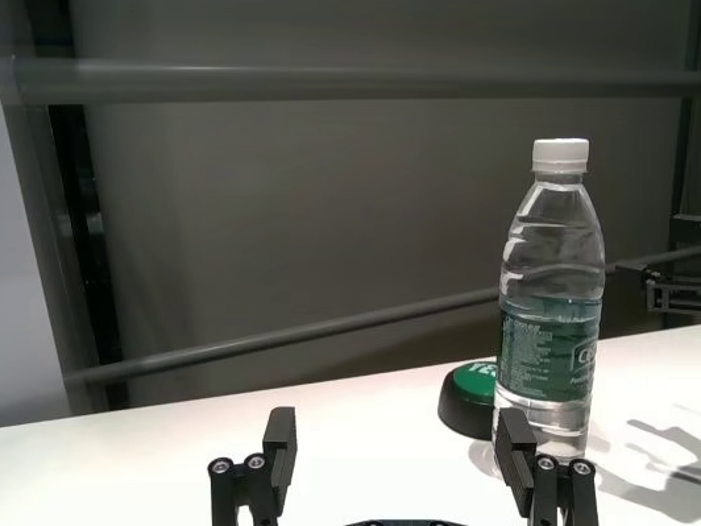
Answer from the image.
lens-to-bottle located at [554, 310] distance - 301 millimetres
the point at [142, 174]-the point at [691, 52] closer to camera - the point at [142, 174]
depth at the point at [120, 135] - 785 millimetres
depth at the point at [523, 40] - 1011 millimetres
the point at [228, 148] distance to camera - 843 millimetres
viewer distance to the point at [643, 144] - 1190 millimetres
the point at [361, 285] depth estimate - 986 millimetres
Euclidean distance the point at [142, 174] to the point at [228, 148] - 137 millimetres
